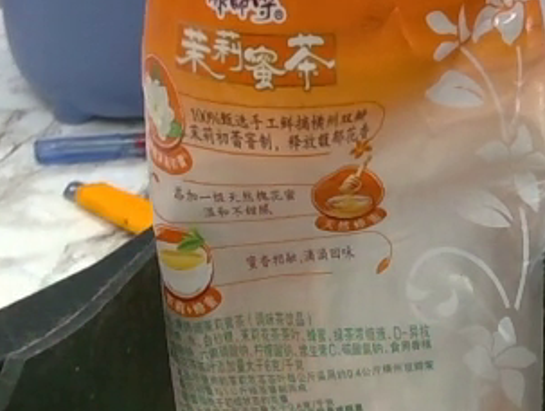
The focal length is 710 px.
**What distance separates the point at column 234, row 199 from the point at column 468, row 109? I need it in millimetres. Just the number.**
36

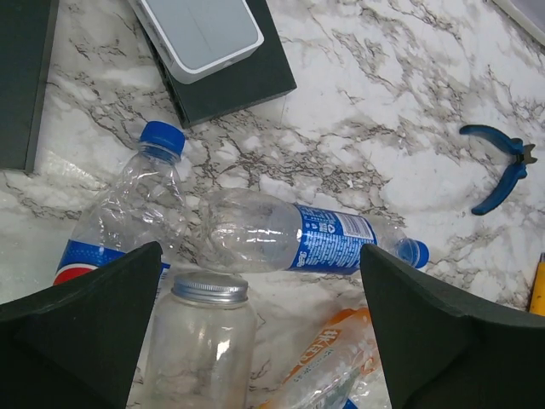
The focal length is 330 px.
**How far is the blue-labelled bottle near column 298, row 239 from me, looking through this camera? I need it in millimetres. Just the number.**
244

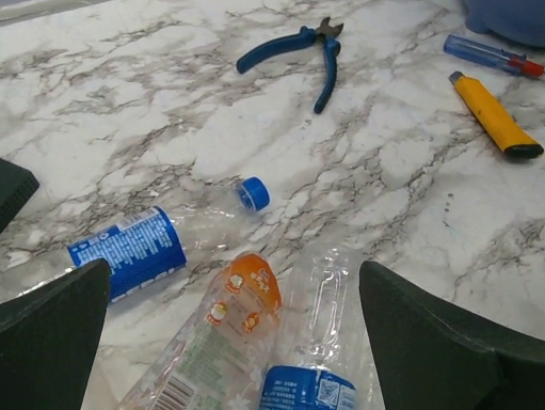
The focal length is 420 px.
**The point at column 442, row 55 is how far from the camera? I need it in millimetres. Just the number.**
545

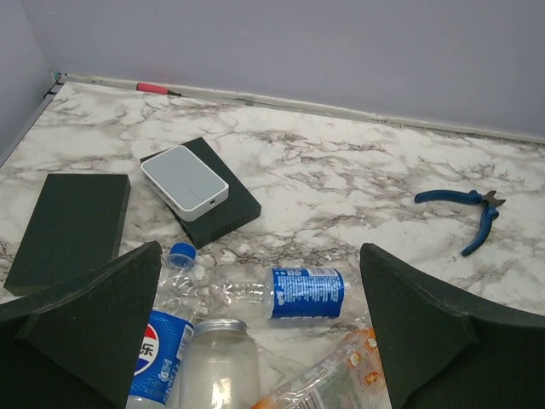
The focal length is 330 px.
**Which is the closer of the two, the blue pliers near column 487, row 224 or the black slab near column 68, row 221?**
black slab

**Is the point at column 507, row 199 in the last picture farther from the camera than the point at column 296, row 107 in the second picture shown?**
Yep.

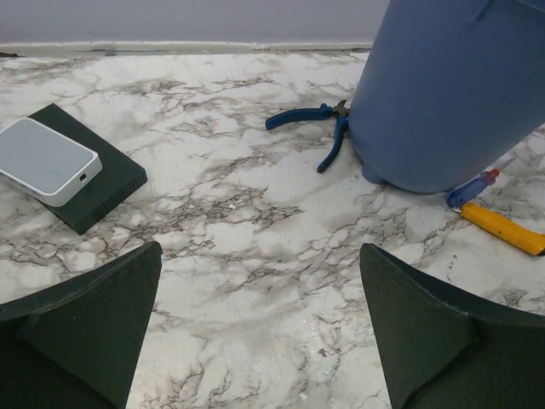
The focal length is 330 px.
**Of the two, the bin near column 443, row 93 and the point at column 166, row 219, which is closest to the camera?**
bin near column 443, row 93

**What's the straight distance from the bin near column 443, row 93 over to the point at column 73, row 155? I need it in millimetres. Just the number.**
387

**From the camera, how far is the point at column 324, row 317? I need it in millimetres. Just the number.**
362

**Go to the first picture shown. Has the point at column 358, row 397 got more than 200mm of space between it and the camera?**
Nope.

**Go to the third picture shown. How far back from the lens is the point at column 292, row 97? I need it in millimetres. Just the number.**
481

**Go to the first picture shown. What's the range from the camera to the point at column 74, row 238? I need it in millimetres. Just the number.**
560

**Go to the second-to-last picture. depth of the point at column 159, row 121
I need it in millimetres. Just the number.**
558

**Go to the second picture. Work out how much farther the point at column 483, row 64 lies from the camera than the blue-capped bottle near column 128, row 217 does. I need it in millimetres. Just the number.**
211

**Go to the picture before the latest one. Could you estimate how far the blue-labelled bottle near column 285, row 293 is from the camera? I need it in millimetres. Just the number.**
343

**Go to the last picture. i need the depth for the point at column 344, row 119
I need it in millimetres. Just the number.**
504

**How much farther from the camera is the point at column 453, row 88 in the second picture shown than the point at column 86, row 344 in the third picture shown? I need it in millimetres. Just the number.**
289

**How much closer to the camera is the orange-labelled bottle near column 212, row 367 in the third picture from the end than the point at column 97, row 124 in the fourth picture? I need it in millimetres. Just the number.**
272

